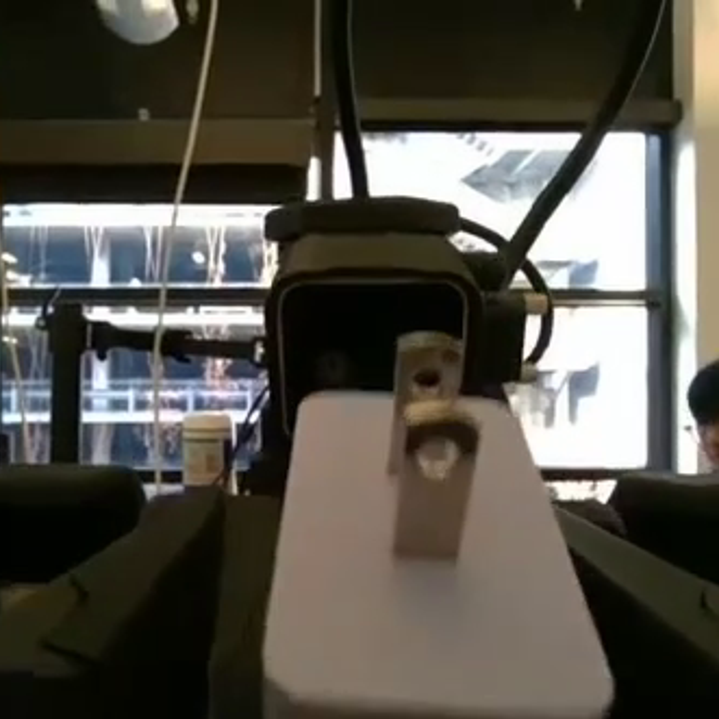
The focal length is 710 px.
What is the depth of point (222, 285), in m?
3.29
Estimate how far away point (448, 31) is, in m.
3.25
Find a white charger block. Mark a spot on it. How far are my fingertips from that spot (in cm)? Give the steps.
Where the fingertips would meet: pixel (360, 521), depth ≈ 11.0 cm
White charger block: pixel (431, 633), depth ≈ 6.0 cm
Forward = object depth - fingertip depth = 6.0 - 11.0 = -5.0 cm
Right of the fingertips ≈ 0.1 cm
Down from the fingertips ≈ 0.1 cm
Distance = sqrt(forward^2 + right^2 + down^2) = sqrt((-5.0)^2 + 0.1^2 + 0.1^2) = 5.0 cm
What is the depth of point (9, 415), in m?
3.25
